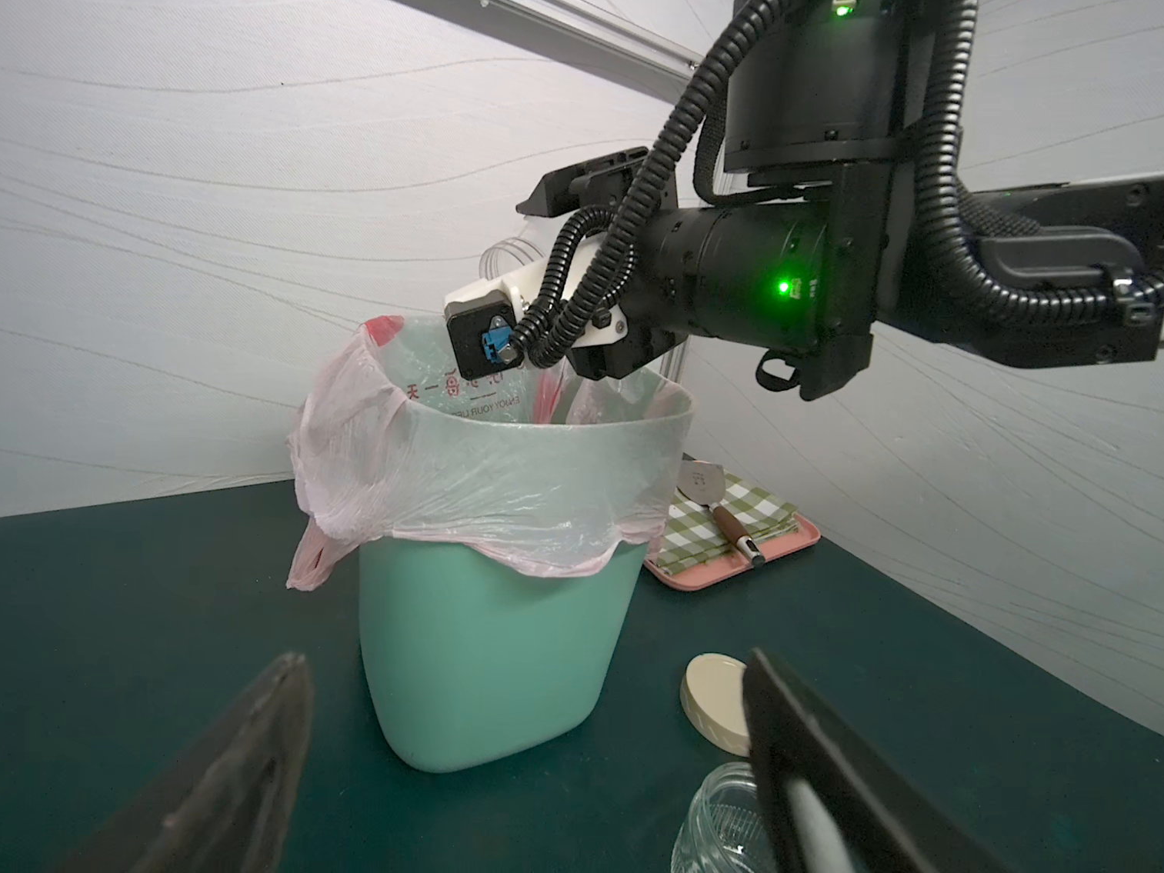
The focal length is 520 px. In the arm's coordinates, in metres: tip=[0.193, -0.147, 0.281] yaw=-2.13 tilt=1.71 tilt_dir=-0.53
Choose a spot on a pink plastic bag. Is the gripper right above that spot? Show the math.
Pink plastic bag: at (474, 486)
Where the gripper would land: below the image
Gap right in the image ≈ -0.020 m
Gap up in the image ≈ 0.163 m
Image right, in the arm's axes = (cos(yaw), sin(yaw)) = (cos(-2.13), sin(-2.13)) = (-0.531, -0.848)
Image up, in the arm's axes = (-sin(yaw), cos(yaw)) = (0.848, -0.531)
Move = gap right × image right + gap up × image up = -0.020 × (-0.531, -0.848) + 0.163 × (0.848, -0.531) = (0.149, -0.070) m
Goal = tip + move = (0.193, -0.147) + (0.149, -0.070) = (0.342, -0.217) m
Length of the move = √(0.149² + (-0.070)²) = 0.165 m
Lined up (within 0.02 m)? 0.165 ≥ 0.02, so no
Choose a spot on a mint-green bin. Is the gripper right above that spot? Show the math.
Mint-green bin: at (481, 654)
Where the gripper would land: below the image
Gap right in the image ≈ -0.003 m
Gap up in the image ≈ 0.177 m
Image right, in the arm's axes = (cos(yaw), sin(yaw)) = (cos(-2.13), sin(-2.13)) = (-0.531, -0.848)
Image up, in the arm's axes = (-sin(yaw), cos(yaw)) = (0.848, -0.531)
Move = gap right × image right + gap up × image up = -0.003 × (-0.531, -0.848) + 0.177 × (0.848, -0.531) = (0.152, -0.091) m
Goal = tip + move = (0.193, -0.147) + (0.152, -0.091) = (0.345, -0.238) m
Length of the move = √(0.152² + (-0.091)²) = 0.177 m
Lined up (within 0.02 m)? 0.177 ≥ 0.02, so no
